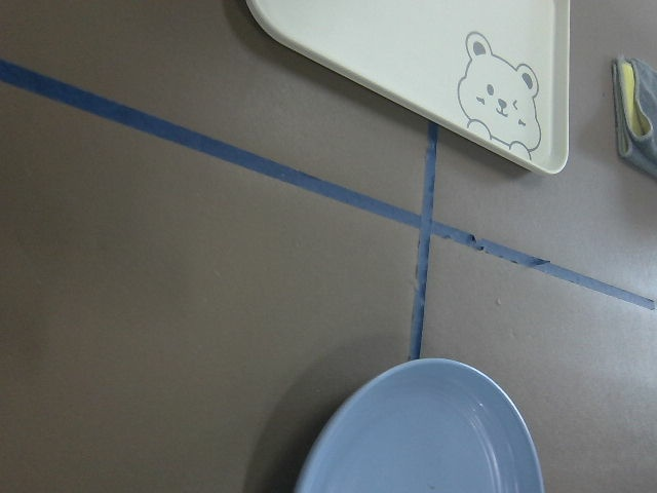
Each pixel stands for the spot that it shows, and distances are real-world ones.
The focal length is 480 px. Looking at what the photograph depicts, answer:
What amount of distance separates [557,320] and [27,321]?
13.93 inches

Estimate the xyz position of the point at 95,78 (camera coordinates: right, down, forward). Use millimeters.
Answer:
(-117, -85, 239)

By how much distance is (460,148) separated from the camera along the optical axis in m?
0.363

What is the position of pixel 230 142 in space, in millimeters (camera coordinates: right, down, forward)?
(-56, -60, 269)

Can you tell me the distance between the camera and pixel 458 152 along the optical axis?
0.361 m

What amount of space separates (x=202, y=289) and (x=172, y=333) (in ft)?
0.088

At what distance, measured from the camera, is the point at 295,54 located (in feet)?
0.982

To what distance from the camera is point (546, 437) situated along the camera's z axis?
0.348 metres

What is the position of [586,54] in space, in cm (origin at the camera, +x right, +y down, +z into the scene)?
(25.6, -19.3, 47.3)

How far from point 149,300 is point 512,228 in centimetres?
27.1

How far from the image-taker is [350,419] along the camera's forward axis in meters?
0.267

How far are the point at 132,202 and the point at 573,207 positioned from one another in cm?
35.4

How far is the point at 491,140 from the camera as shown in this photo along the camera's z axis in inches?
14.43

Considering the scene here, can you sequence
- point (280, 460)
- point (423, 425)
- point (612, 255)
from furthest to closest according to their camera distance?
point (612, 255) > point (423, 425) > point (280, 460)

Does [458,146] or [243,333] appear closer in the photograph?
[243,333]

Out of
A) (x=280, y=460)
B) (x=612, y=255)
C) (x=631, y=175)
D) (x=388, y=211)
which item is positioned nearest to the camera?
(x=280, y=460)

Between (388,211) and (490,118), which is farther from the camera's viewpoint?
(490,118)

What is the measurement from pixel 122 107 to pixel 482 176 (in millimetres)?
257

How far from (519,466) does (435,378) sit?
9.4 cm

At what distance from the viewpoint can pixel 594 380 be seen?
15.09 inches

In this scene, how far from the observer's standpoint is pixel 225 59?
27.4cm

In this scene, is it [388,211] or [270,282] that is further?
[388,211]

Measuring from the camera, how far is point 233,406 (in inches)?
9.66
